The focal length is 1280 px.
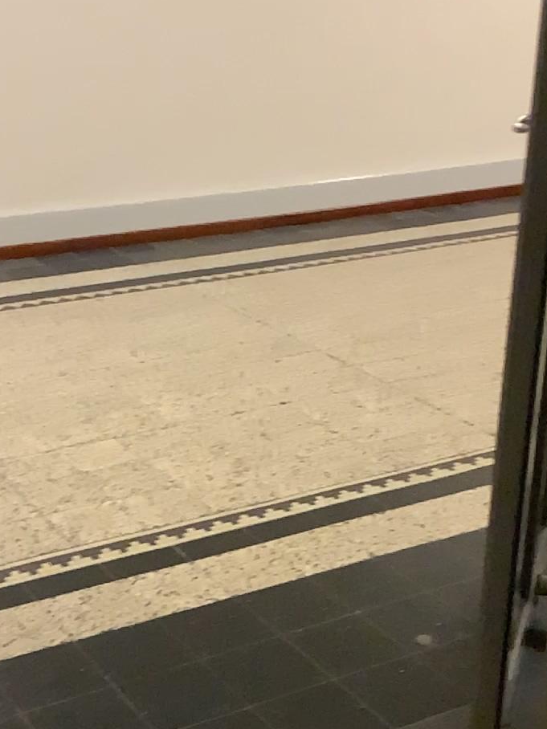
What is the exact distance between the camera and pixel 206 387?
419 cm

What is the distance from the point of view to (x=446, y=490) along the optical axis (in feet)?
11.5

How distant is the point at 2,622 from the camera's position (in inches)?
109

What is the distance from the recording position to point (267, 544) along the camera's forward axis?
3166 millimetres

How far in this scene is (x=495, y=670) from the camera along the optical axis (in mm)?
2305

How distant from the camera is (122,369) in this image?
4.34 m

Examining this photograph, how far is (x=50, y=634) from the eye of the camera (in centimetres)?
272

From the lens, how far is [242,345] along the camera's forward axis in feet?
15.0

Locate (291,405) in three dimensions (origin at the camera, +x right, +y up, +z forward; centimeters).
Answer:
(5, -13, 405)

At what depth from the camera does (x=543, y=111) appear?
7.85 feet
